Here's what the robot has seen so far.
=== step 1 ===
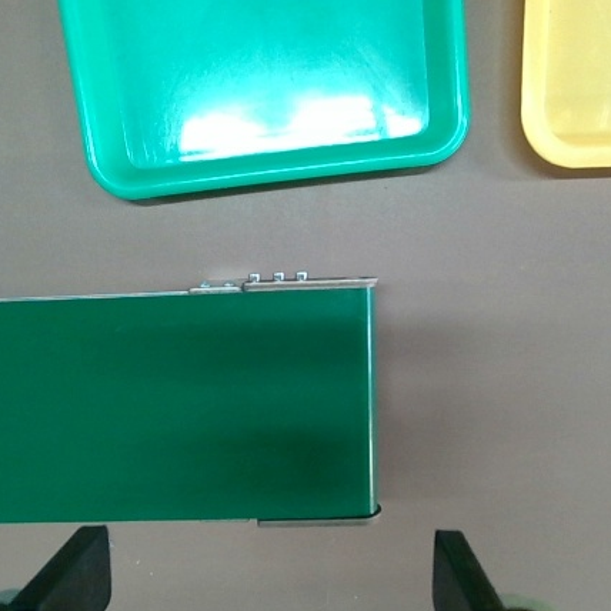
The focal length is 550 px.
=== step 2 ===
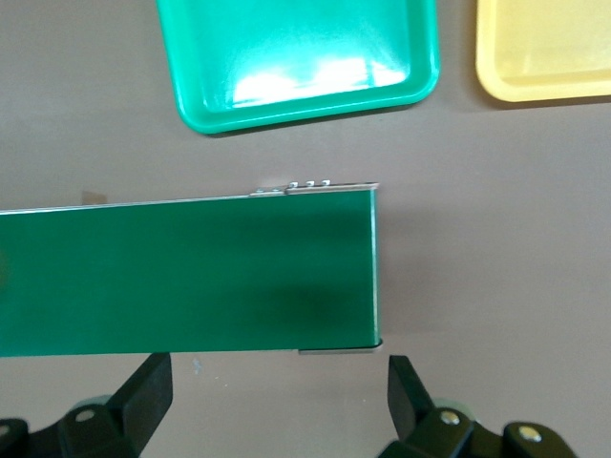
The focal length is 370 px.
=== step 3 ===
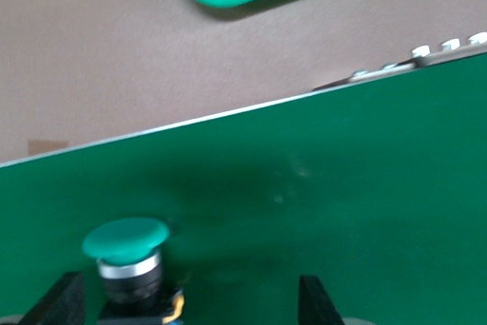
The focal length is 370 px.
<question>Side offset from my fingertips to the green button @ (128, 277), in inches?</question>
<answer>1.2 inches left.</answer>
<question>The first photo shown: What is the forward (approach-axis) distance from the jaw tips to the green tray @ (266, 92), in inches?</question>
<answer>9.3 inches.</answer>
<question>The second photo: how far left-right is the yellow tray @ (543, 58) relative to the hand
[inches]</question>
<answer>9.4 inches right.</answer>
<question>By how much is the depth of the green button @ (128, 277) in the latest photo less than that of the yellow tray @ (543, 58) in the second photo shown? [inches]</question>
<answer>7.0 inches.</answer>
